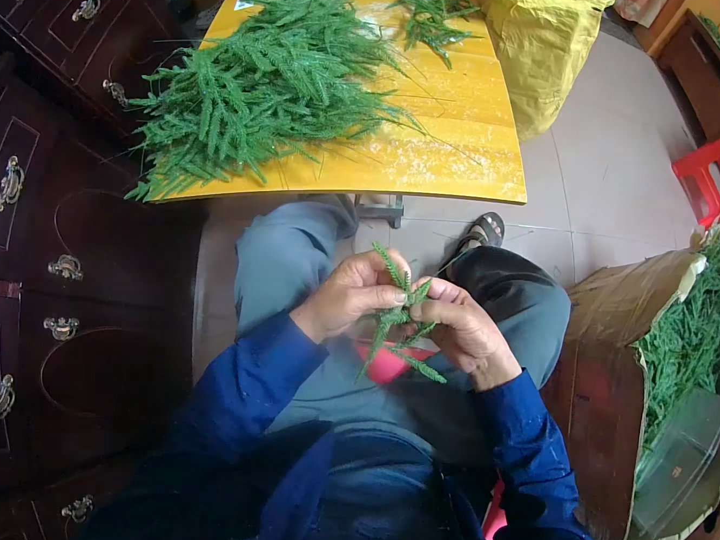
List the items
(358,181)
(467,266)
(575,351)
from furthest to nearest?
(467,266)
(575,351)
(358,181)

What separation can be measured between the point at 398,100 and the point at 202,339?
0.90m

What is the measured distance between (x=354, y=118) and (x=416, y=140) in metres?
0.11

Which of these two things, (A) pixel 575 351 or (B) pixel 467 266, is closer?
(A) pixel 575 351

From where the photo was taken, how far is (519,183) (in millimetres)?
438

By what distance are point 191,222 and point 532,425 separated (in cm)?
103.8

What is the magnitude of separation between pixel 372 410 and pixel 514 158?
0.45 m

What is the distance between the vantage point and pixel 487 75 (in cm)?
48.3

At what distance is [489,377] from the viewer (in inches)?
13.13

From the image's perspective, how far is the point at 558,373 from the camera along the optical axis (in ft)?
2.05

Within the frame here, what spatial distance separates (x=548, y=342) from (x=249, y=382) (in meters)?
0.41

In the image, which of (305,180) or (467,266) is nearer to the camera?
(305,180)

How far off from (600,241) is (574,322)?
1.905 feet

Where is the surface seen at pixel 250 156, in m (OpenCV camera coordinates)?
(-0.149, -0.160, 0.426)

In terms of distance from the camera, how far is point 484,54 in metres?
0.49

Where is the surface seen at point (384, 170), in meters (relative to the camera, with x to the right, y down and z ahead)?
(0.034, -0.139, 0.452)

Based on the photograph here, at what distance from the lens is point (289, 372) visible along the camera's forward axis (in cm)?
37.6

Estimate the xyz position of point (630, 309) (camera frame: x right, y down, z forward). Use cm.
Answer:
(51.0, 6.4, 47.1)

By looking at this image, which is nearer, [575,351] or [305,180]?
[305,180]

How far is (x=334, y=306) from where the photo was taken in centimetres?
33.4

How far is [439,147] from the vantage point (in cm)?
45.5

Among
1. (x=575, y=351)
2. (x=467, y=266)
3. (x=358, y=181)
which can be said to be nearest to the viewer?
(x=358, y=181)

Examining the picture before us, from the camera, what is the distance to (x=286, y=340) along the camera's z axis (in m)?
0.37
